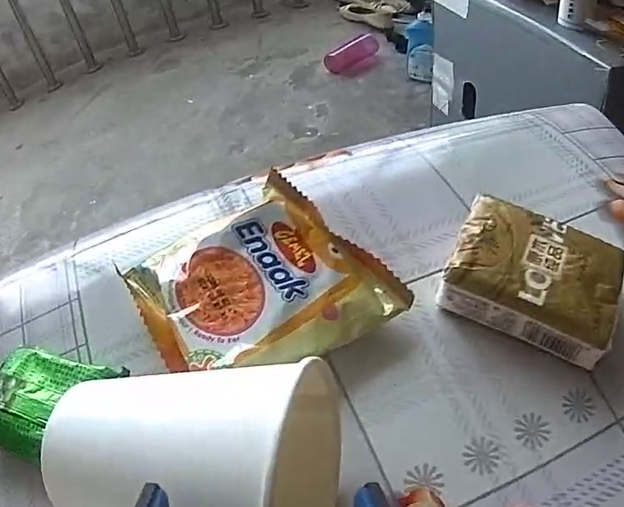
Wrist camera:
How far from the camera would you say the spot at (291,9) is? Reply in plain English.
The spot at (291,9) appears at a camera distance of 1.672 m.
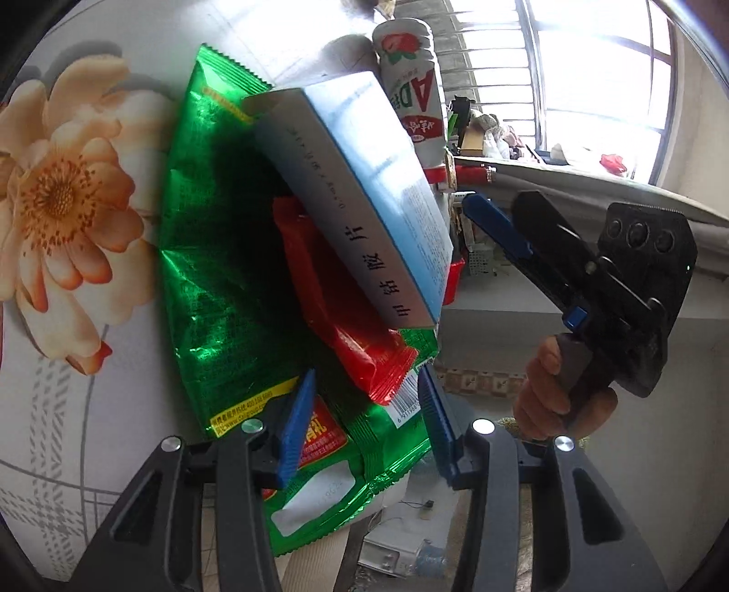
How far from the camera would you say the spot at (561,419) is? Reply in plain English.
The spot at (561,419) appears at a camera distance of 0.148 m.
